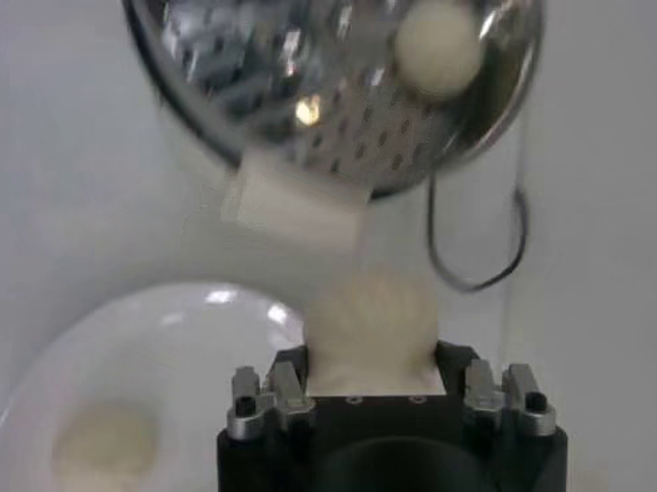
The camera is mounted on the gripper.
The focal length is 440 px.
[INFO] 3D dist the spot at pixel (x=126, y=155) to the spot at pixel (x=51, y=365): 20cm
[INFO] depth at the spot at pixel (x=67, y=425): 40cm
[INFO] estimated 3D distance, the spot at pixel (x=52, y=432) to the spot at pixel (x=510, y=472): 41cm
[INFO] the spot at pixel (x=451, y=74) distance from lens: 34cm
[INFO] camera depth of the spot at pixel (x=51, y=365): 39cm
